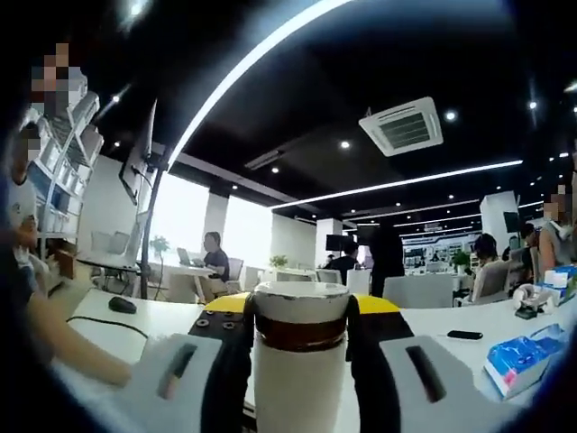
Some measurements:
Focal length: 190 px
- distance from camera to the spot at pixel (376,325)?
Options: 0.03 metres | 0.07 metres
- 0.07 metres
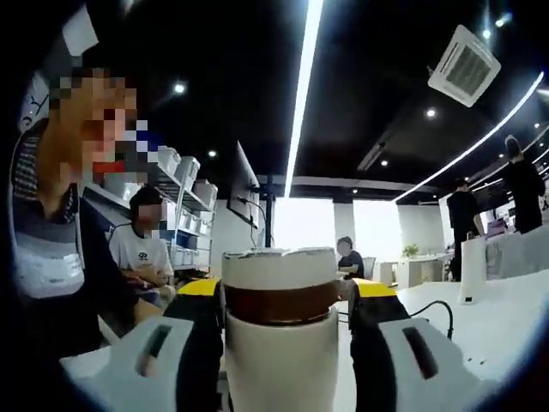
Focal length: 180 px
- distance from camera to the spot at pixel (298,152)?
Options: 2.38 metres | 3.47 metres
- 3.47 metres
